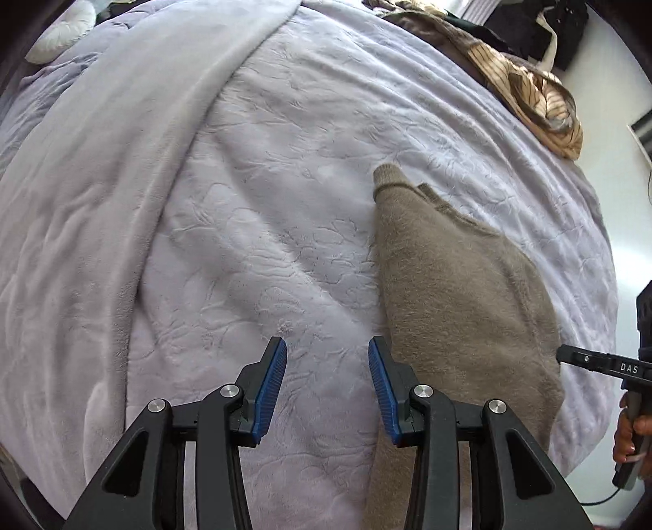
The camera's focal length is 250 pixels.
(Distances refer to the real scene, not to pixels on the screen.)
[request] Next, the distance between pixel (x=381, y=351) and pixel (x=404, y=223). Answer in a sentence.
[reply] Pixel (x=404, y=223) lies at a distance from pixel (x=381, y=351) of about 126 mm.
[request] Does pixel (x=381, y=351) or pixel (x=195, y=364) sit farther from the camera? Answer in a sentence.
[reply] Of pixel (x=381, y=351) and pixel (x=195, y=364), the more distant from the viewpoint is pixel (x=195, y=364).
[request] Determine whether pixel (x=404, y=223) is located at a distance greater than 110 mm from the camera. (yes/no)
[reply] yes
